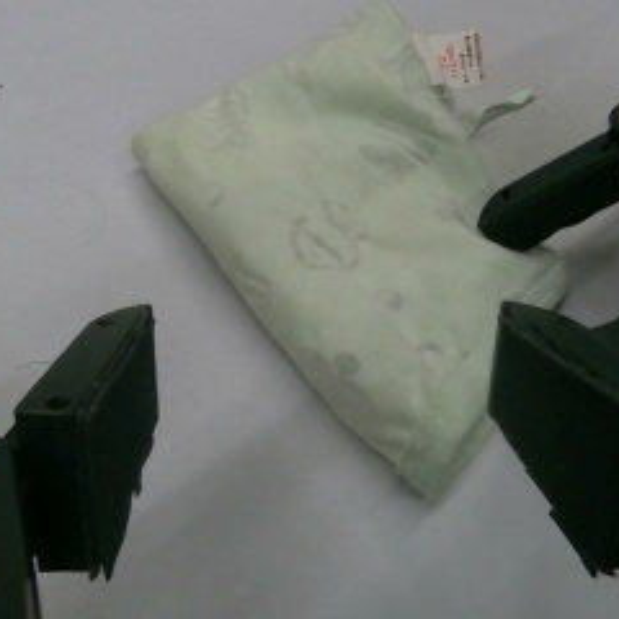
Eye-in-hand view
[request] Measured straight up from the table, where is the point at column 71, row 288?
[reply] It's 0.0 cm up.
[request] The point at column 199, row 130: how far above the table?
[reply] It's 2.0 cm up.
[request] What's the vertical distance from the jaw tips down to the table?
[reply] The tips are 4.2 cm up.
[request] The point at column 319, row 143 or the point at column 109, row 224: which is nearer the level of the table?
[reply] It's the point at column 109, row 224.
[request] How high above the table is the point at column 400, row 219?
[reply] It's 1.9 cm up.
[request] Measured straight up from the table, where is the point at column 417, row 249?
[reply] It's 1.8 cm up.
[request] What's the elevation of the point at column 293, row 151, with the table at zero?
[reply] It's 2.0 cm up.
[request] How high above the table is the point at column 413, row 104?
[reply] It's 2.9 cm up.
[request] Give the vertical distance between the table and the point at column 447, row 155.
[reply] Its height is 2.1 cm.
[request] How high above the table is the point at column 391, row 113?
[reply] It's 2.5 cm up.
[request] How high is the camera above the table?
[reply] It's 13.9 cm up.
